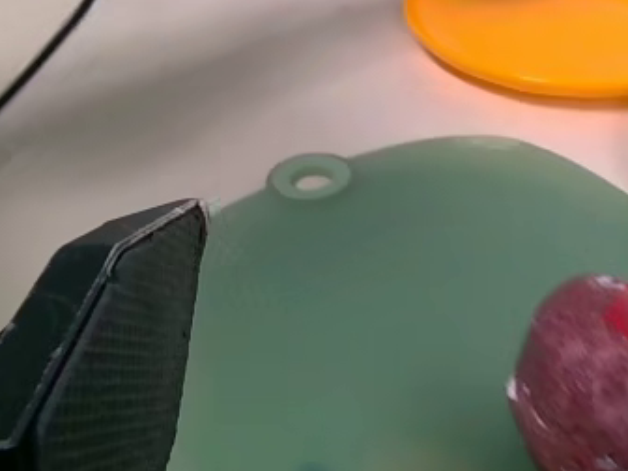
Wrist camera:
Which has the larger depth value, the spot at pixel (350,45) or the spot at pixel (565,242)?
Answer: It's the spot at pixel (350,45).
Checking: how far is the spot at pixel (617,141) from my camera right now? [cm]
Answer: The spot at pixel (617,141) sits about 33.2 cm away.
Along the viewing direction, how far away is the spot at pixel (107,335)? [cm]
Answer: About 7.2 cm.
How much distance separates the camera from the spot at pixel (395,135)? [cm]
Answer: The spot at pixel (395,135) sits about 35.4 cm away.
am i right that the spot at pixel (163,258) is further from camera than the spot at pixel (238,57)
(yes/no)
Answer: No
